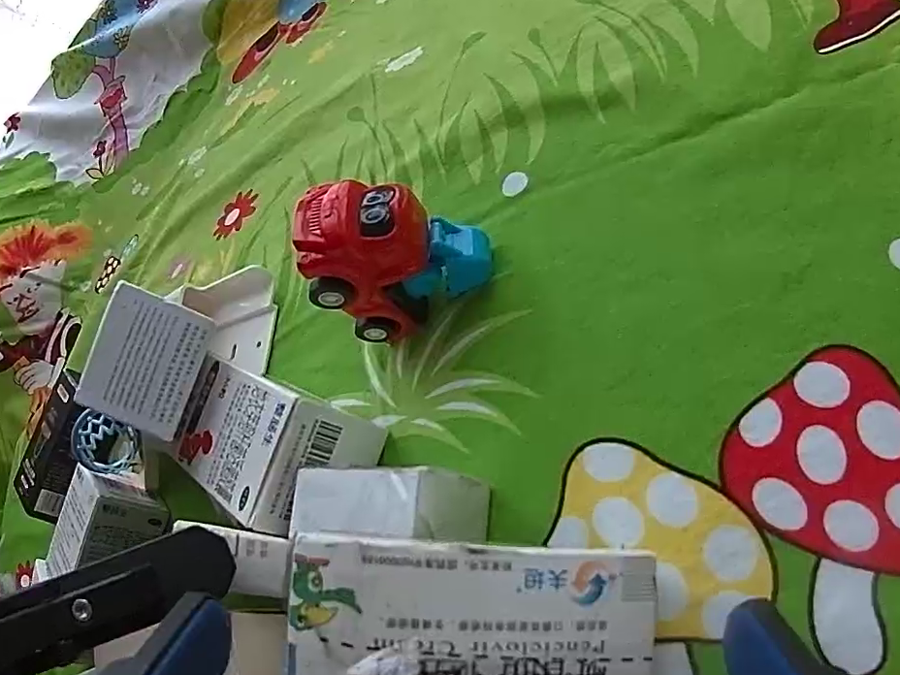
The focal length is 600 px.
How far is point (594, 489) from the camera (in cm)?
14.6
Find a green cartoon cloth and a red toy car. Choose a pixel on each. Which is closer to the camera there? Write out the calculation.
Green cartoon cloth: pixel (845, 149), depth ≈ 12.6 cm
Red toy car: pixel (360, 238), depth ≈ 15.4 cm
Compare the depths: 12.6 < 15.4
Closer: green cartoon cloth
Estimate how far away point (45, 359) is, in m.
0.403
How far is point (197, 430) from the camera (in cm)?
18.4
